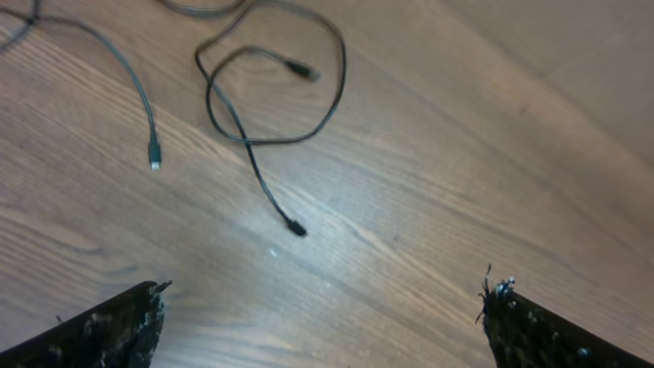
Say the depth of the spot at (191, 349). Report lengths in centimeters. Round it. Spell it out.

Thirty-six centimetres

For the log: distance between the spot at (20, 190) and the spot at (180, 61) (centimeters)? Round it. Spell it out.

Twenty-one centimetres

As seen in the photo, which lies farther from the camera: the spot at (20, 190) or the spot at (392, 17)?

The spot at (392, 17)

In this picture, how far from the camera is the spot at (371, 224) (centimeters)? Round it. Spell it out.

Forty-three centimetres

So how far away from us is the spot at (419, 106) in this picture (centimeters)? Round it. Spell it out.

Forty-eight centimetres

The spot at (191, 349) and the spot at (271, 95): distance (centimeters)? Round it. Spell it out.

Thirty-one centimetres

